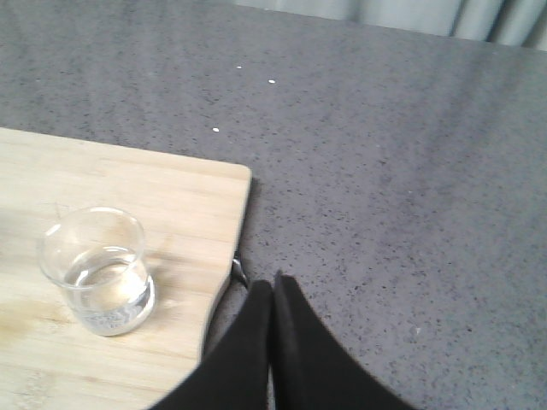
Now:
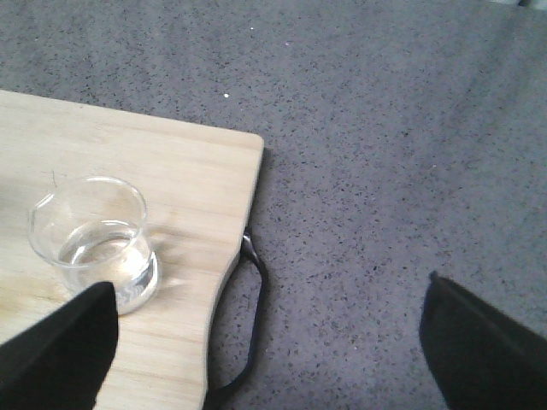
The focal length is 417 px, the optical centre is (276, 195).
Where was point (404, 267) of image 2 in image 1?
[383, 287]
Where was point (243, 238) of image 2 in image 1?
[233, 262]
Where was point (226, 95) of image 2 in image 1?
[215, 129]
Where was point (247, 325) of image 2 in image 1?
hidden
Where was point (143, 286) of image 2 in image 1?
[141, 307]
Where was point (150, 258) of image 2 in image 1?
[147, 281]
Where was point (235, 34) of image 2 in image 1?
[224, 73]
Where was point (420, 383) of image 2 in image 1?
[400, 393]
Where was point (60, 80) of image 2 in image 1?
[60, 118]
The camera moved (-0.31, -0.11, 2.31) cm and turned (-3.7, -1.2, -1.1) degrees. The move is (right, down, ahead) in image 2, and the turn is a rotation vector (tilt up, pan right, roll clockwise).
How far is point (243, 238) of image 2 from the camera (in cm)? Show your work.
Same point in image 1: (233, 262)
Lens distortion: small
With the camera's turn undone = (233, 262) rotated by (3.7, 1.2, 1.1) degrees = (241, 234)
Shift in y = 234 − 238 = -4 px, too small to triangulate
Estimated depth ≈ 25.7 cm
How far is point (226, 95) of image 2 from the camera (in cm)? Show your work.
Same point in image 1: (215, 129)
Lens distortion: small
With the camera's turn undone = (215, 129) rotated by (3.7, 1.2, 1.1) degrees = (225, 100)
Shift in y = 100 − 95 = 5 px, too small to triangulate
Estimated depth ≈ 36.3 cm
